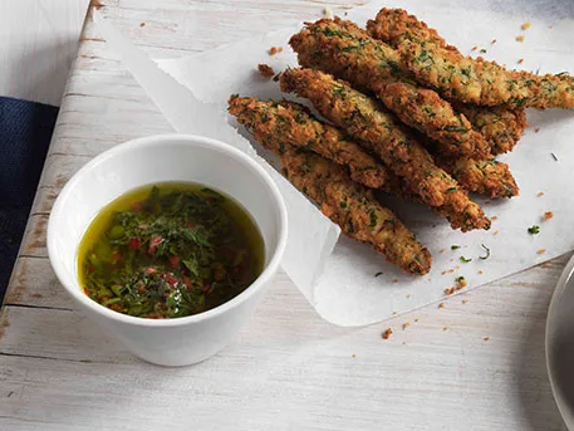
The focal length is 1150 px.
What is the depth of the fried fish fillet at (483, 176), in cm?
208.4
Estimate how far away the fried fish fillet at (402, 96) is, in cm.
210.0
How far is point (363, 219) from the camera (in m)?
2.051
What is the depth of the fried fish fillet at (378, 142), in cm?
205.7
